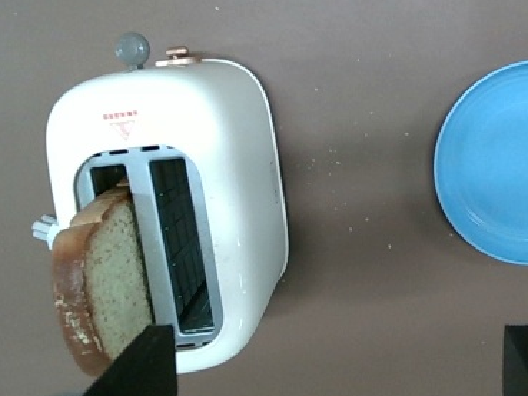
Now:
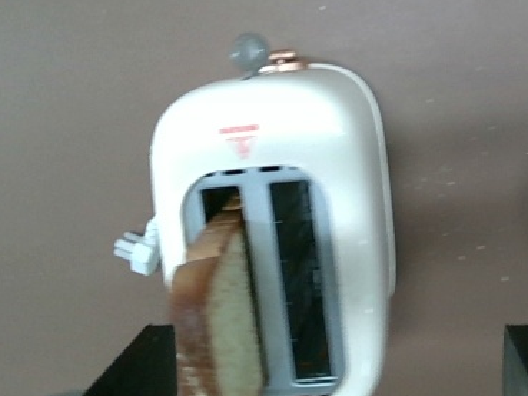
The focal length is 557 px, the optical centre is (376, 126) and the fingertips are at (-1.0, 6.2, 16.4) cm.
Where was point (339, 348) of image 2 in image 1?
[216, 301]
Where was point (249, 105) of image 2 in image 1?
[129, 93]
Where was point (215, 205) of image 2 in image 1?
[110, 182]
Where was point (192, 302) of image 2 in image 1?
[72, 258]
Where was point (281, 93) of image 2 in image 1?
[156, 83]
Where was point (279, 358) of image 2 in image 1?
[165, 311]
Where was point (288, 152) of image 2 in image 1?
[164, 133]
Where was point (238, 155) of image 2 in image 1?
[121, 137]
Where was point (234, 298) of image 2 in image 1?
[117, 258]
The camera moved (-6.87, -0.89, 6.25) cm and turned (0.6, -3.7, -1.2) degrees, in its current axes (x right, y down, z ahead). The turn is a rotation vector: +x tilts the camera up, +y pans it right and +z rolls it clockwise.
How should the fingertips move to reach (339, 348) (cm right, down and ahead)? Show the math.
Same point in image 1: (216, 301)
Lens distortion: small
Corrected for the turn = (216, 301) rotated by (-0.6, 3.7, 1.2) degrees = (250, 302)
Disparity in x = 250 − 339 = -89 px
Pixels from centre = 250 − 376 = -126 px
Depth = (focal length × move right − pixels from centre × move ahead) / disparity = (557 × (-6.87) − (-126) × 6.25) / (-89) = (-3826.59 − (-787.5)) / (-89) = -3039.09 / (-89) = 34.1 cm
Right of the camera = (x − centre x) × depth / focal length = (339 − 376) × 34.1 / 557 = -2.3 cm
Down from the camera = (y − centre y) × depth / focal length = (348 − 126) × 34.1 / 557 = 13.6 cm
Offset = (right, down, depth) − fingertips = (-2.3, 13.6, 34.1) − (-1.0, 6.2, 16.4) = (-1.3, 7.4, 17.7) cm
Between the fingers? no
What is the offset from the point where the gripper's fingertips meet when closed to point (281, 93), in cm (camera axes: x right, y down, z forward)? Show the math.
Same point in image 1: (156, 83)
Lens distortion: small
Corrected for the turn = (156, 83) rotated by (-0.6, 3.7, 1.2) degrees = (198, 86)
Disparity in x = 198 − 281 = -83 px
Pixels from centre = 198 − 376 = -178 px
Depth = (focal length × move right − pixels from centre × move ahead) / disparity = (557 × (-6.87) − (-178) × 6.25) / (-83) = (-3826.59 − (-1112.5)) / (-83) = -2714.09 / (-83) = 32.7 cm
Right of the camera = (x − centre x) × depth / focal length = (281 − 376) × 32.7 / 557 = -5.6 cm
Down from the camera = (y − centre y) × depth / focal length = (93 − 126) × 32.7 / 557 = -1.9 cm
Offset = (right, down, depth) − fingertips = (-5.6, -1.9, 32.7) − (-1.0, 6.2, 16.4) = (-4.6, -8.1, 16.3) cm
Between the fingers? no
